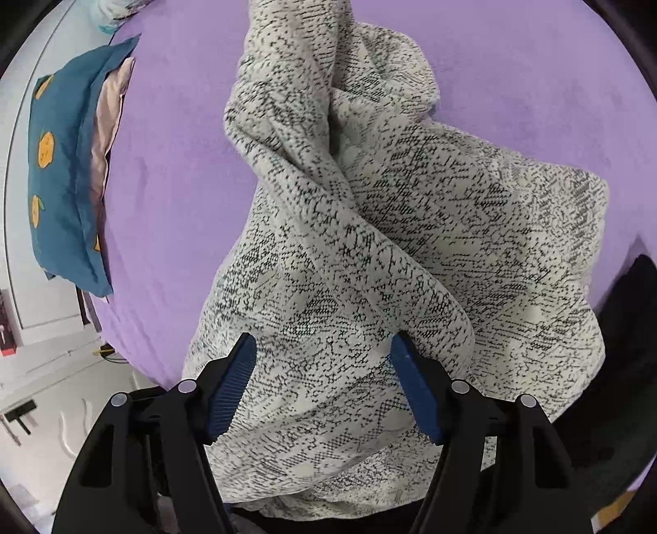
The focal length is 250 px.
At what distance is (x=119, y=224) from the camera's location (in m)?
0.323

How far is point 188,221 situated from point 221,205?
0.175 ft

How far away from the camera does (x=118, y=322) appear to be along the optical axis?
38.8cm

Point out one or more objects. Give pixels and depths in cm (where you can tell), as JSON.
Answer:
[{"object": "teal pillow", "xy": [66, 184]}, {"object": "purple sheet", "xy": [177, 172], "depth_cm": 25.3}, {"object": "speckled sweater", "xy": [411, 231]}]

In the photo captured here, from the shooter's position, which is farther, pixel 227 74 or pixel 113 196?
pixel 113 196

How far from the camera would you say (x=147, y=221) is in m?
0.286

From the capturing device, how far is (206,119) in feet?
0.750

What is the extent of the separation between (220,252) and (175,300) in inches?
4.27

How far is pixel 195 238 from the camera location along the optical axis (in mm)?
253

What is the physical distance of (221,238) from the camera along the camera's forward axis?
9.45 inches

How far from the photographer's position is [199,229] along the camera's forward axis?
24.9 cm

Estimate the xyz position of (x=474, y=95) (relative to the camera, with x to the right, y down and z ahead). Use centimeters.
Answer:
(12.4, -14.5, 13.8)

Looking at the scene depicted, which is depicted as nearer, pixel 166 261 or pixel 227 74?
pixel 227 74

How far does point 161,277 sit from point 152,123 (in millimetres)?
237

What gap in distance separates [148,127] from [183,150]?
0.414 ft

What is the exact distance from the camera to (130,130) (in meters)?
0.295

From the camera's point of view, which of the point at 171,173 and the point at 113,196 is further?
the point at 113,196

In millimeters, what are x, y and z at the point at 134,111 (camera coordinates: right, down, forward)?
(-337, -292, 289)
